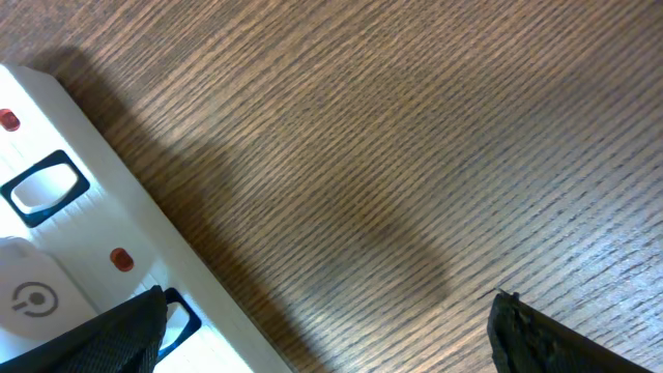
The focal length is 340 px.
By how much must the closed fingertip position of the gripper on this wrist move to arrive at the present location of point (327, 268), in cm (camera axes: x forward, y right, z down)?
(2.0, 0.0, -0.6)

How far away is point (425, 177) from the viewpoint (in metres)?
0.11

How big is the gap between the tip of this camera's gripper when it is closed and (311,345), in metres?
0.03

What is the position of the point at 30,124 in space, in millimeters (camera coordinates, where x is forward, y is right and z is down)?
(100, -89, -18)

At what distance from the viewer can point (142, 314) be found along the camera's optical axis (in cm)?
8.3

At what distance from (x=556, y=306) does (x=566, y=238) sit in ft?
0.07

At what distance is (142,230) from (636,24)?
0.526ft

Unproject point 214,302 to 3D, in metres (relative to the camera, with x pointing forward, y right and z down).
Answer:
(0.110, -0.037, 0.038)

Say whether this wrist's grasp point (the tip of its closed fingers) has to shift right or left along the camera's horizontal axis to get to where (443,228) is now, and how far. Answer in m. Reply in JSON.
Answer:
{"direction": "right", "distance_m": 0.038}

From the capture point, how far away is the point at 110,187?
0.10m

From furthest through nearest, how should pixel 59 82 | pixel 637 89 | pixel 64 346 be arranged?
pixel 59 82
pixel 637 89
pixel 64 346

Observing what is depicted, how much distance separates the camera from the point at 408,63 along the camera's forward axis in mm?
106

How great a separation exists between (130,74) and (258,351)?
0.345 ft

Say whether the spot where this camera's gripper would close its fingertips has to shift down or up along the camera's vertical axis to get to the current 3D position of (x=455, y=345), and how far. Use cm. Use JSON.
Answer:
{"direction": "down", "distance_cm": 1.9}

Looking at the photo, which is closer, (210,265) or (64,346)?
(64,346)

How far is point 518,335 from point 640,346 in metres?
0.06

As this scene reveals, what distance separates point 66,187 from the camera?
100 millimetres

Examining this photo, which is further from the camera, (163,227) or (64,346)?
(163,227)

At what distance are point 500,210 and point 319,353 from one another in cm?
7.9

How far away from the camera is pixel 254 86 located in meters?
0.11

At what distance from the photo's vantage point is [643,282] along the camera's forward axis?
4.11 inches

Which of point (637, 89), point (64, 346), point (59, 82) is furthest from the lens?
point (59, 82)

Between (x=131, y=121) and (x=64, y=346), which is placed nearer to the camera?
(x=64, y=346)

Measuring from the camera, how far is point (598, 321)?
107mm

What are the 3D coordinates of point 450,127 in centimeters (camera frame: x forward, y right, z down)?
(10.7, 3.9, -1.8)

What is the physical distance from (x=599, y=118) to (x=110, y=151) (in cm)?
15.9

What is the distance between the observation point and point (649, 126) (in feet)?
0.33
